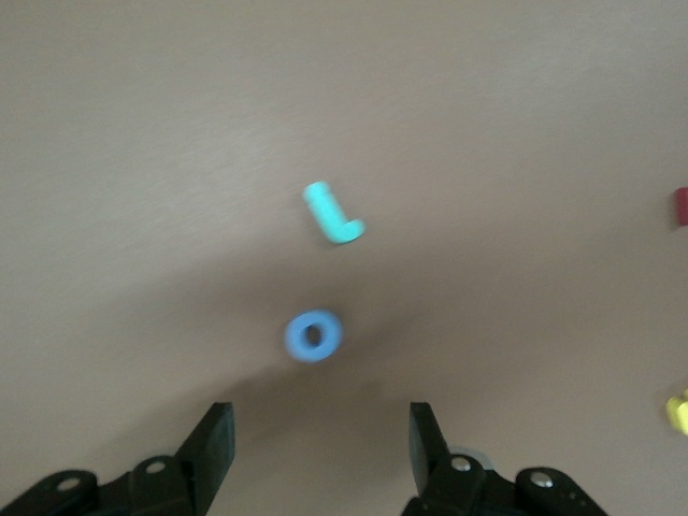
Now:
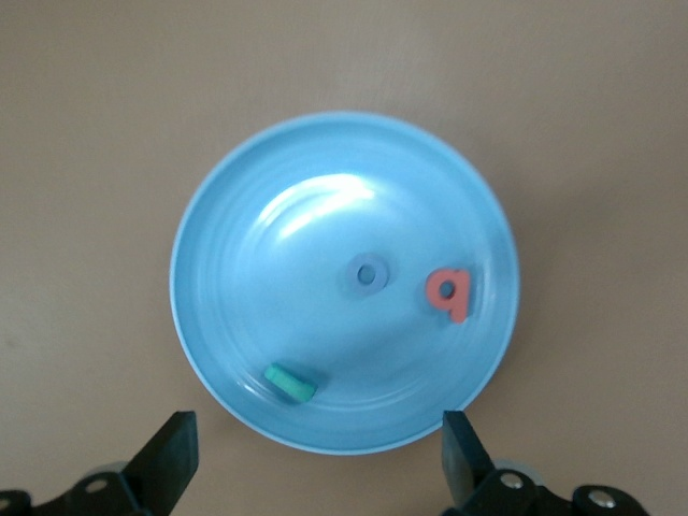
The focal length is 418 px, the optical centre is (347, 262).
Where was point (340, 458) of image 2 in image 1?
out of view
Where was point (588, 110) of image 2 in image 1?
[69, 403]
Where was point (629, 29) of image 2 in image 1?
[124, 311]
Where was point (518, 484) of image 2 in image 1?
on the gripper
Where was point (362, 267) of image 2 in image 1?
out of view
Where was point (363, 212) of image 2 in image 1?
out of view
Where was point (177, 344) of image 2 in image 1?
out of view
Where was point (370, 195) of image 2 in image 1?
out of view
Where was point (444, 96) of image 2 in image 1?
out of view
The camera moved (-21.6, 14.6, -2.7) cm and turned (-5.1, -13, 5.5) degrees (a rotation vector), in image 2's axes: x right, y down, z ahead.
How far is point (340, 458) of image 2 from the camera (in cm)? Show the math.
Match in image 1: out of view, so can't triangulate
Depth ≈ 27.6 cm
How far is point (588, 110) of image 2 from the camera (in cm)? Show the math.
Match in image 1: (69, 403)
Lens distortion: small
Without the rotation = (69, 403) rotated by (5.1, 13, -5.5) degrees = (205, 368)
Disparity in x = 205 − 588 = -383 px
Pixels from centre = 205 − 347 = -142 px
Depth = (focal length × move right − pixels from centre × move ahead) / disparity = (418 × (-21.6) − (-142) × (-2.7)) / (-383) = (-9028.8 − 383.4) / (-383) = -9412.2 / (-383) = 24.6 cm
